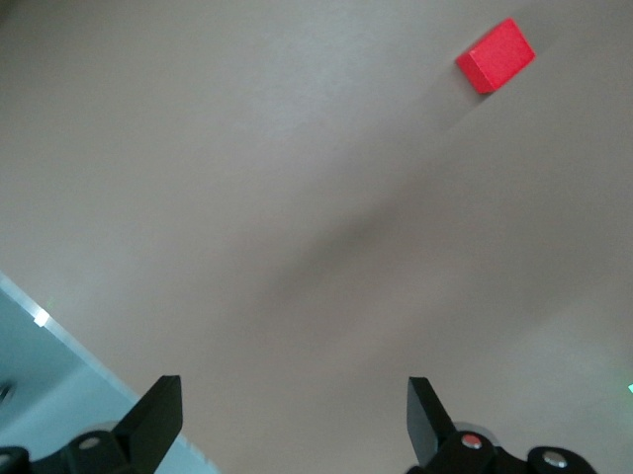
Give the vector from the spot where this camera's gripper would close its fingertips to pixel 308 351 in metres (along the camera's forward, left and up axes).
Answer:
(0.374, 0.006, -0.092)

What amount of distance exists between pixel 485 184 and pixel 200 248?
1.202 feet

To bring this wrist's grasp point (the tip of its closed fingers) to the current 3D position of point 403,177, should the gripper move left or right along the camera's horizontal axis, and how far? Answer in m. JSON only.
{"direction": "right", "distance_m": 0.111}

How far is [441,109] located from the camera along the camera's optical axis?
0.440 m

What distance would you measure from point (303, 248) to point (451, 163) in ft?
0.687

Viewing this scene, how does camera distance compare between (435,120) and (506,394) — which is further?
(506,394)

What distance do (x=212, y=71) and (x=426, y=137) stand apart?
259 mm

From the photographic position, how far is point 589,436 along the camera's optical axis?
57.0cm

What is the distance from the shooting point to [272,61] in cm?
42.9

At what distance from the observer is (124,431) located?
11.4 cm

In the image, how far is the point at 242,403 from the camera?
0.566 meters

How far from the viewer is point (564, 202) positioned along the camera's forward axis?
0.468 metres

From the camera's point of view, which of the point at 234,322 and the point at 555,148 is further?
the point at 234,322

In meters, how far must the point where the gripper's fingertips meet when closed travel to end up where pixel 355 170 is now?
0.338

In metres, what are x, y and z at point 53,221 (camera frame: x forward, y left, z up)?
(0.490, 0.343, 0.025)

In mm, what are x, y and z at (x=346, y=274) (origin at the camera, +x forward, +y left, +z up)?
(503, -35, -43)

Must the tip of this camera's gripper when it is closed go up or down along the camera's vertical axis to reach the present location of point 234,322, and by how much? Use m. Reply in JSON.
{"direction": "down", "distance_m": 0.050}

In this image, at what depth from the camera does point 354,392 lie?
55.8 centimetres

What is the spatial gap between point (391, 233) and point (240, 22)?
29.9 centimetres

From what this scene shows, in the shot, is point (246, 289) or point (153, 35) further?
point (246, 289)

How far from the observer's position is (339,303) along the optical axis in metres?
0.516

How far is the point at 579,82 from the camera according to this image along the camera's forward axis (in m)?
0.428

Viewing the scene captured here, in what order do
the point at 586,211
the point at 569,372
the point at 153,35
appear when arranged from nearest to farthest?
1. the point at 153,35
2. the point at 586,211
3. the point at 569,372

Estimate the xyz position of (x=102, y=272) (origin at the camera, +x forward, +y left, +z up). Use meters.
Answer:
(0.510, 0.291, -0.041)

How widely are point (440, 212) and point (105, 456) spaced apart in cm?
44.0

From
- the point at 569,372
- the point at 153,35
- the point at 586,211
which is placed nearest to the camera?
the point at 153,35

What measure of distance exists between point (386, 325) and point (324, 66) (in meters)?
0.337
